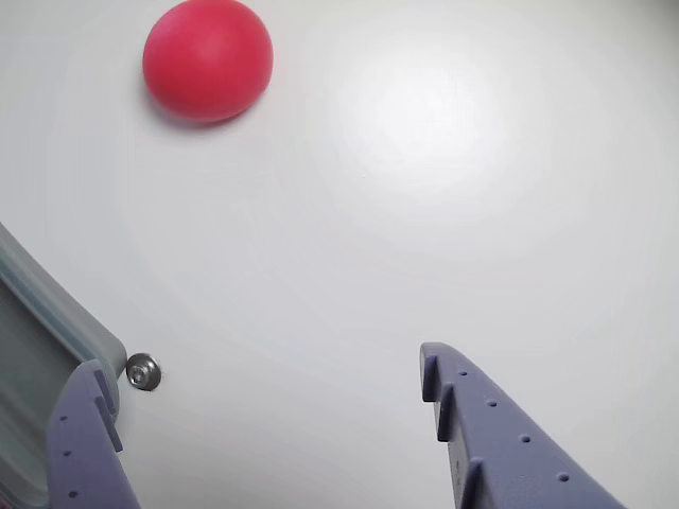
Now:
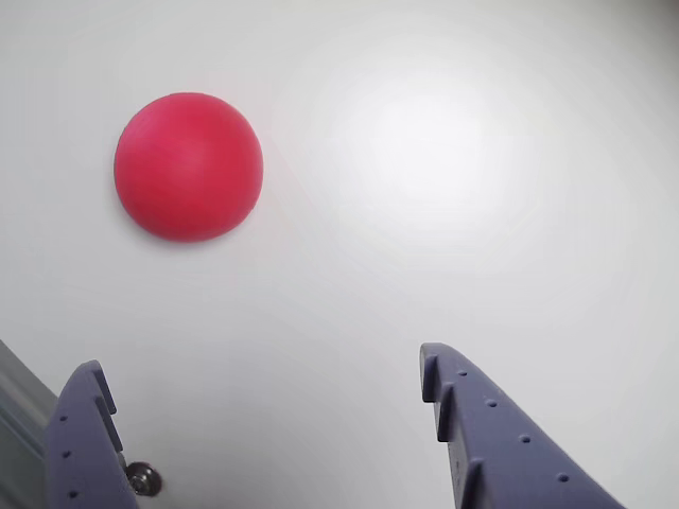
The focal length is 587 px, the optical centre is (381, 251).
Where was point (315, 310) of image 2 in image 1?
[313, 196]
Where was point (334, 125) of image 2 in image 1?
[333, 40]
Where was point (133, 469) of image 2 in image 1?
[134, 359]
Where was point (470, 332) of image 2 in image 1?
[456, 218]
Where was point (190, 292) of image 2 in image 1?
[200, 184]
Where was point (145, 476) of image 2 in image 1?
[146, 368]
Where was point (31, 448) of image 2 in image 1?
[38, 313]
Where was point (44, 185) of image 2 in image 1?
[69, 100]
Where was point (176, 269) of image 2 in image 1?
[188, 165]
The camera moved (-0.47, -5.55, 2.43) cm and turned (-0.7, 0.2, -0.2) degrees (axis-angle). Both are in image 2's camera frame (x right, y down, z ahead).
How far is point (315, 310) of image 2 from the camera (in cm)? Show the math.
Match in image 1: (313, 196)
Lens distortion: small
Without the rotation = (313, 196) rotated by (0.7, -0.2, 0.2) degrees = (311, 188)
Disparity in y = 188 - 310 = -122 px
Pixels from centre = 188 - 251 = -63 px
Depth = (focal length * move down - pixels from centre * move ahead) / disparity = (587 * (-5.55) - (-63) * 2.43) / (-122) = (-3257.85 - (-153.09)) / (-122) = -3104.76 / (-122) = 25.4 cm
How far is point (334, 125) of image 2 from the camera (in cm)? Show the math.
Match in image 1: (333, 40)
Lens distortion: too large to triangulate
Depth by eye: about 25.5 cm
